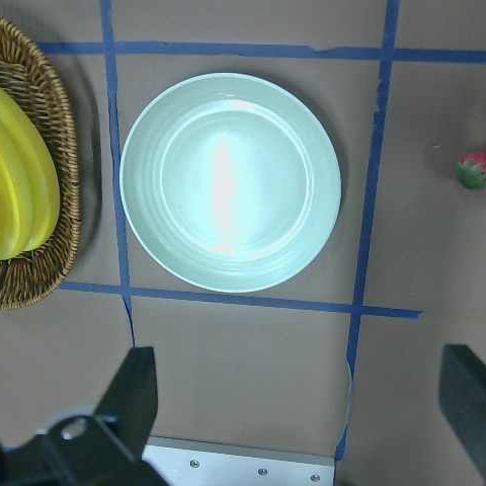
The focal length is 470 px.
Mirror this picture across its horizontal midline: is the red strawberry at pixel (x=479, y=167) now left or right of centre?
a. left
b. right
Answer:
b
A stop to keep the red strawberry at pixel (x=479, y=167) from being dragged toward the gripper should go on which side of the red strawberry at pixel (x=479, y=167), left or right, in the camera's view?
a. right
b. left
Answer:
b
